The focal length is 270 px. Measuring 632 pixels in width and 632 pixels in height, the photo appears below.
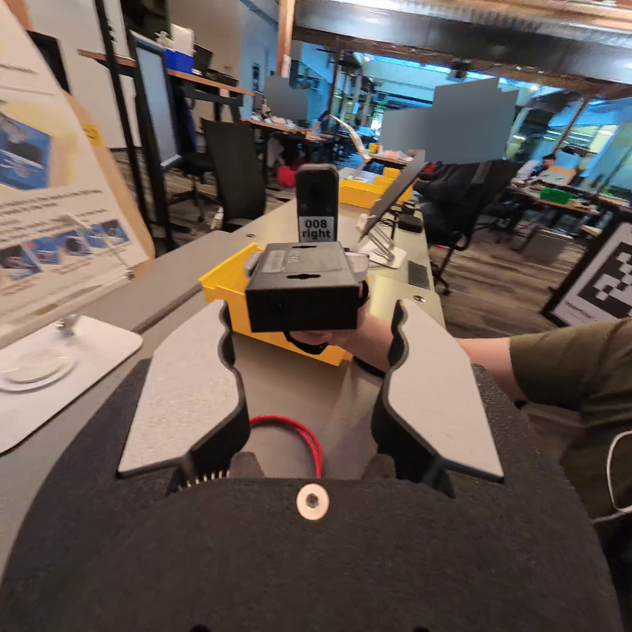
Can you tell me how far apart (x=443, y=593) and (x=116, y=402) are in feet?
0.269

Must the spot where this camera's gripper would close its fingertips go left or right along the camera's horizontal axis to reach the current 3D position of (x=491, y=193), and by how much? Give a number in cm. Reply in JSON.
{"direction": "right", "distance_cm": 117.8}

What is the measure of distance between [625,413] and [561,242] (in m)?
4.426

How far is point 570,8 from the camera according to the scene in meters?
3.726

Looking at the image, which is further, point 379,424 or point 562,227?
point 562,227

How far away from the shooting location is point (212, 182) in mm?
3878

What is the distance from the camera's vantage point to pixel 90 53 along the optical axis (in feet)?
6.117

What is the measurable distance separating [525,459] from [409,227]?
4.930 ft

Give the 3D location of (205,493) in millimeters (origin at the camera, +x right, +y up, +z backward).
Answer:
(-21, -34, -50)

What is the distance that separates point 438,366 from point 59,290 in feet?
1.305

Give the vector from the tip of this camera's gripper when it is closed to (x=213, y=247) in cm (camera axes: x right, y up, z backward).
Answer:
(-30.8, 19.7, -65.2)

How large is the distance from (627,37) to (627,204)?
2297mm

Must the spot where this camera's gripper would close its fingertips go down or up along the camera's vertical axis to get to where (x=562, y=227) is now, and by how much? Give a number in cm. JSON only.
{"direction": "up", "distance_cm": 144.0}

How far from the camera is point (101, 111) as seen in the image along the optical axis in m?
4.141

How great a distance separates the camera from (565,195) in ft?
11.133

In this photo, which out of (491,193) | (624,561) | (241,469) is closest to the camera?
(241,469)

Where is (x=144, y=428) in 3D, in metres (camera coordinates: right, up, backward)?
(-0.042, -0.028, -0.065)

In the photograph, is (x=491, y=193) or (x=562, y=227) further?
(x=562, y=227)

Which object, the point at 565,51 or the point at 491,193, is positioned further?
the point at 565,51

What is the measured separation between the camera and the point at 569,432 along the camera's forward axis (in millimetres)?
1409

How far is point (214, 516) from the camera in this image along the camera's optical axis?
0.047m

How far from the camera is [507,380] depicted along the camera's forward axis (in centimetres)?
38.8

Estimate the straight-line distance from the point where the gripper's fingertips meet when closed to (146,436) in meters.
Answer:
0.097

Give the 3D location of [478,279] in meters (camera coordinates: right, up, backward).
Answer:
(1.717, 0.384, -2.803)

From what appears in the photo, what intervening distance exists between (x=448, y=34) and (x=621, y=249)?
6.099 meters

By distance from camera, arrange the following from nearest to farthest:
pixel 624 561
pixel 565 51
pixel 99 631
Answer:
pixel 99 631 < pixel 624 561 < pixel 565 51

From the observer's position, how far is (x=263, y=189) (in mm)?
1645
